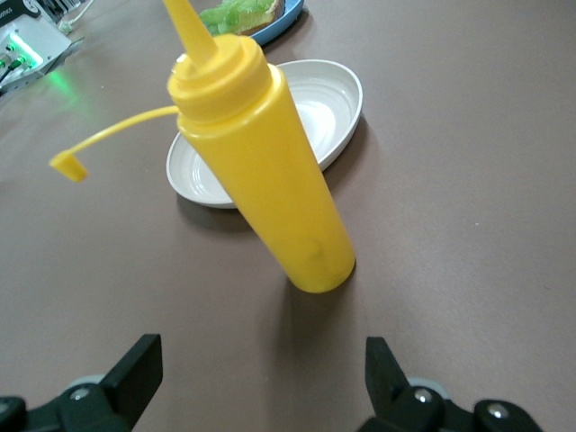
### Seen from my wrist camera, is the plate at (x=325, y=87) above or below my line, and how far? Give it in centimetres.
Move 16.8 centimeters up.

### Relative to my fingertips, how far to the side is the plate at (x=325, y=87)? Give it in centimetres.
For the plate at (x=325, y=87): 4.8 centimeters right.

### In gripper-forward terms, how far away is the plate at (x=325, y=87) from the tips? Give it in centimetres.
Around 20.8 centimeters to go.

### I'm trying to aim at the yellow plastic squeeze bottle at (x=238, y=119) — tell me the sideways and up/down shift. Give it in centimetres.
Roughly 0.8 centimeters left and 9.9 centimeters up.

